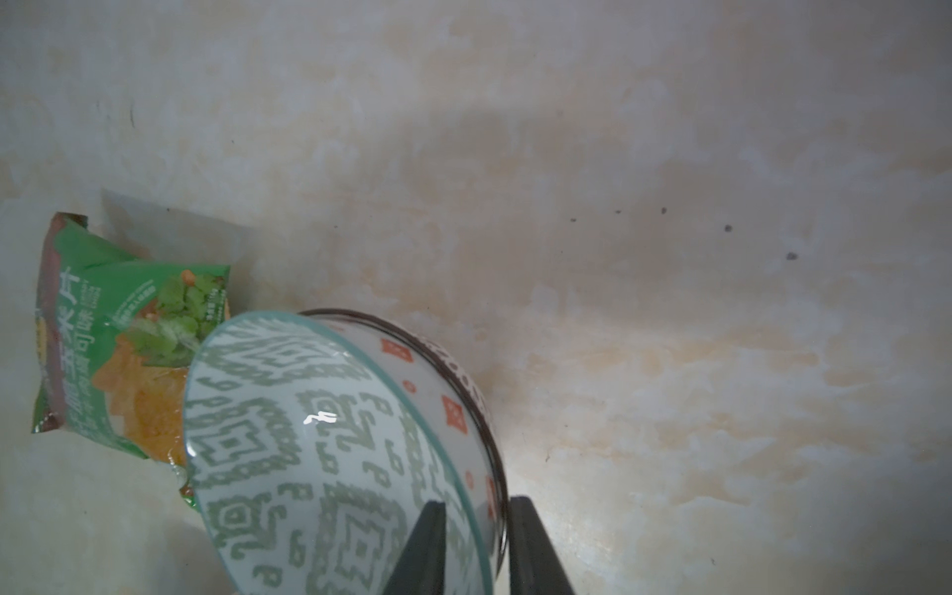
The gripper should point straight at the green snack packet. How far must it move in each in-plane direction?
left: 15.7cm, up: 1.8cm
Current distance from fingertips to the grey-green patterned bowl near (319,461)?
6.8cm
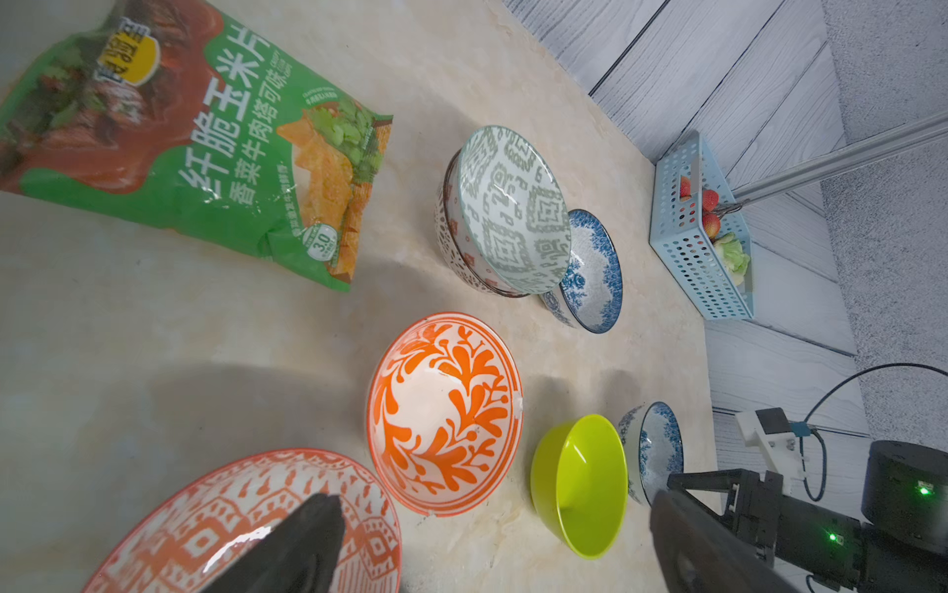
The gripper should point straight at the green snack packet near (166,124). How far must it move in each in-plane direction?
left: 14.3cm, up: 9.0cm
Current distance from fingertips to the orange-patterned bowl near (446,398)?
15.7cm
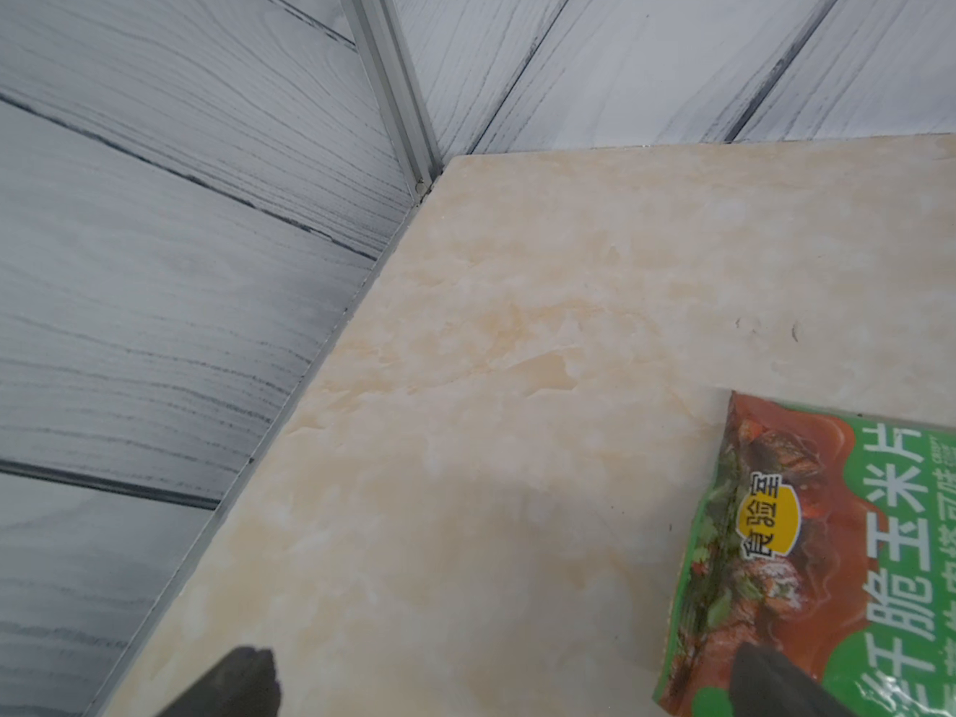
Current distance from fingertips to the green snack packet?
14.7cm
